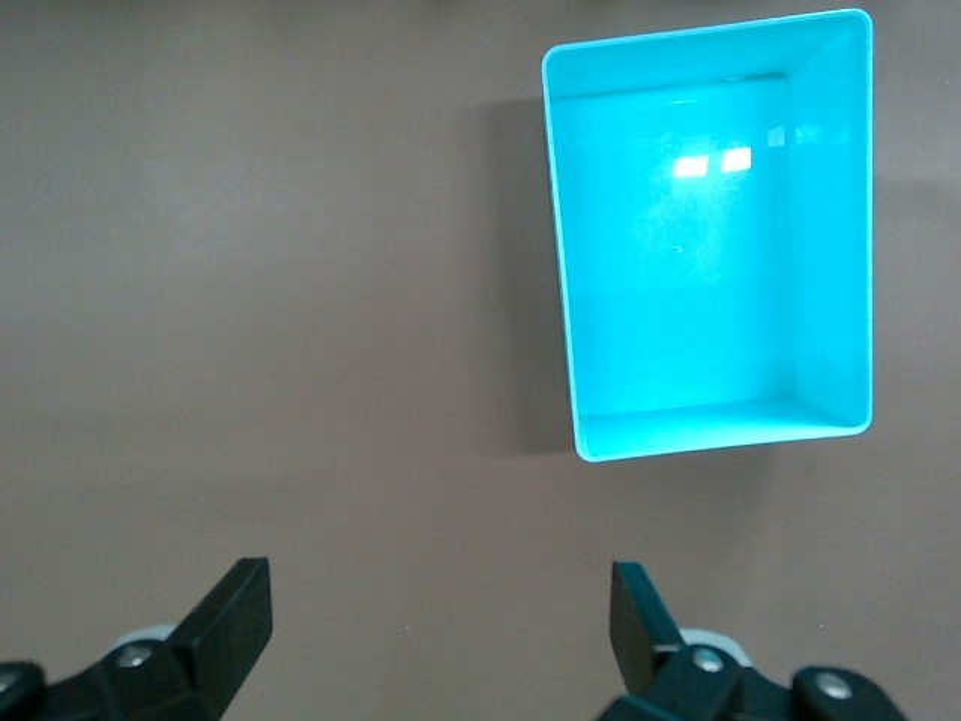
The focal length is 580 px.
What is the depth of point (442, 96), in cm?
52.7
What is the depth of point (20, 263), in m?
0.559
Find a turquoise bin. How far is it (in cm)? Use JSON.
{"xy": [709, 149], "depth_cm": 52.8}
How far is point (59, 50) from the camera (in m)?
0.527
